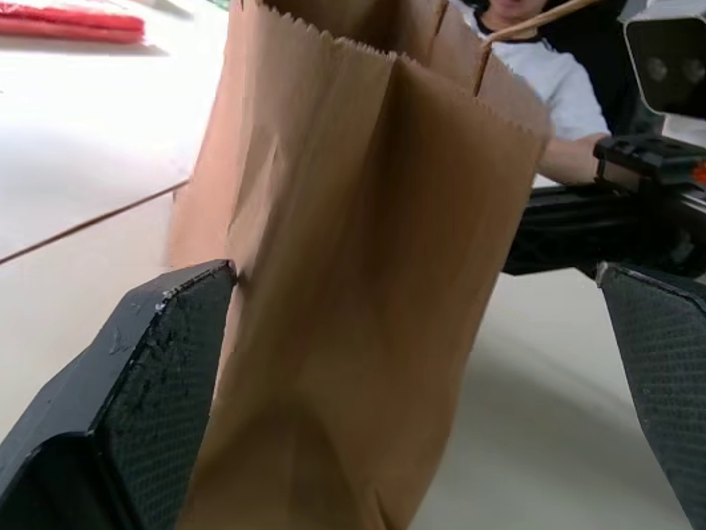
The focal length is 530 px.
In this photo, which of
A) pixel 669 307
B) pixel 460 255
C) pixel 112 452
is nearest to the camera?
pixel 112 452

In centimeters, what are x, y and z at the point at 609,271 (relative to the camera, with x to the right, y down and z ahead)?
(4.8, 0.1, 9.8)

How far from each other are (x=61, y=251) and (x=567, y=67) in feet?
3.53

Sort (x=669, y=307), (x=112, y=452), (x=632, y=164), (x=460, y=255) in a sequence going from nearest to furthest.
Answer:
1. (x=112, y=452)
2. (x=669, y=307)
3. (x=460, y=255)
4. (x=632, y=164)

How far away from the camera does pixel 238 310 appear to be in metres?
0.10

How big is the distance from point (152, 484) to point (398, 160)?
7.0 cm

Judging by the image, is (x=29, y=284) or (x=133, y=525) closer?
(x=133, y=525)

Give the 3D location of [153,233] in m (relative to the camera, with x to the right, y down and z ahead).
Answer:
(-0.101, -0.016, 0.267)

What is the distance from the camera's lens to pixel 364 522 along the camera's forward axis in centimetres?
15.4

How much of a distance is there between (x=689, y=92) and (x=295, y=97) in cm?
15.6

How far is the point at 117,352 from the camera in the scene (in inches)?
2.58

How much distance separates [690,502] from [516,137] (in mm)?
62

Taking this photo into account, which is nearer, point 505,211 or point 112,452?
point 112,452

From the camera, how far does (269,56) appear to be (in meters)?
0.09

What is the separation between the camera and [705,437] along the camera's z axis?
0.231 feet

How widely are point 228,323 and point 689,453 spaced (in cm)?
7.8

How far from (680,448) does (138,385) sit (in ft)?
0.25

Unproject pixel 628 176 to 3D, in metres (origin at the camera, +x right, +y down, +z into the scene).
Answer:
(0.101, -0.033, 0.189)

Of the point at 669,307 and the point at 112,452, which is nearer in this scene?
the point at 112,452

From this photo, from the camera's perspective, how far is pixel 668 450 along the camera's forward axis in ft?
0.26

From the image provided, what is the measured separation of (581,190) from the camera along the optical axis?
196 millimetres

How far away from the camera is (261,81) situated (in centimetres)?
8.9

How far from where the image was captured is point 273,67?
0.281ft
